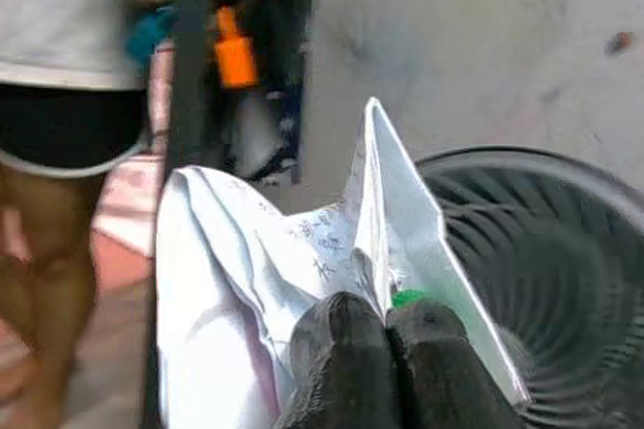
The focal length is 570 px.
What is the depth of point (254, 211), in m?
0.13
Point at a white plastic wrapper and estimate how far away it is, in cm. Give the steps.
Position in the image: (243, 268)
Edge pixels: (160, 349), (449, 249)
Apparent size = sqrt((449 - 160)**2 + (349 - 249)**2) = 306 px
Physical size ~ 6.7 cm
Distance from the camera = focal length * physical size / apparent size = 570 * 6.7 / 306 = 12.5 cm
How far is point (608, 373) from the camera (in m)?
0.33
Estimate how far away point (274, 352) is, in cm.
11.8
